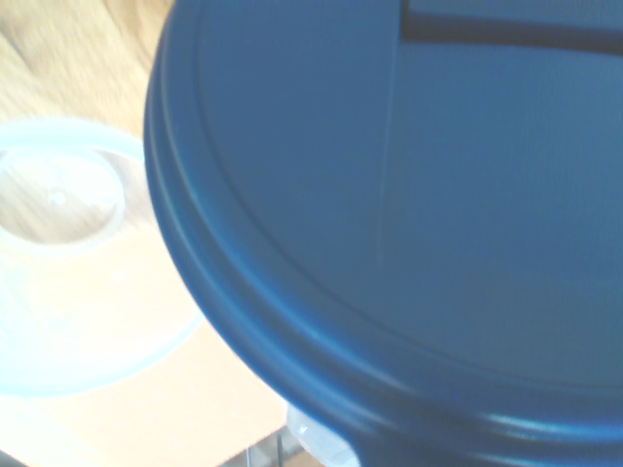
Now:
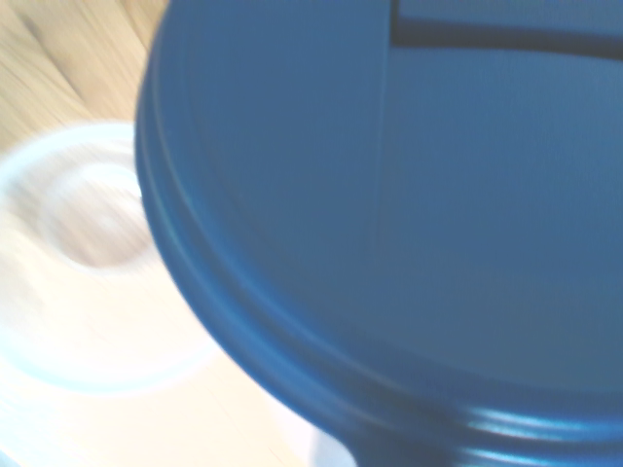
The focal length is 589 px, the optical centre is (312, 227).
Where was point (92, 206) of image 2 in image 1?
[39, 180]
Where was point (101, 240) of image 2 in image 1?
[50, 217]
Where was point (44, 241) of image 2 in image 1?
out of view
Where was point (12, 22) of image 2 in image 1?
out of view
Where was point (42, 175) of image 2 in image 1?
out of view
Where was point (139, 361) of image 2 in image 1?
[96, 334]
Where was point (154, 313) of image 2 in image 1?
[112, 290]
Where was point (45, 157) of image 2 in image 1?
out of view
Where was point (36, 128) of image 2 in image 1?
out of view
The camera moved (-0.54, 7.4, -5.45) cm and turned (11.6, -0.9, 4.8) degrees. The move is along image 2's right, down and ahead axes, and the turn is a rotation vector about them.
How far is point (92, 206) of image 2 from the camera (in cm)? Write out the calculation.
Match in image 1: (39, 180)
Lens distortion: small
With the camera's turn undone = (39, 180) rotated by (-11.6, 0.9, -4.8) degrees = (50, 322)
Shift in y = 322 - 206 = 116 px
Pixels from centre = 322 - 227 = 95 px
Depth = (focal length * move down - pixels from centre * move ahead) / shift = (589 * 7.4 - 95 * (-5.45)) / 116 = (4358.6 - (-517.75)) / 116 = 4876.35 / 116 = 42.0 cm
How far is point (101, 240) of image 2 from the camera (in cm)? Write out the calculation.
Match in image 1: (50, 217)
Lens distortion: small
With the camera's turn undone = (50, 217) rotated by (-11.6, 0.9, -4.8) degrees = (61, 359)
Shift in y = 359 - 240 = 119 px
Pixels from centre = 359 - 227 = 132 px
Depth = (focal length * move down - pixels from centre * move ahead) / shift = (589 * 7.4 - 132 * (-5.45)) / 119 = (4358.6 - (-719.4)) / 119 = 5078 / 119 = 42.7 cm
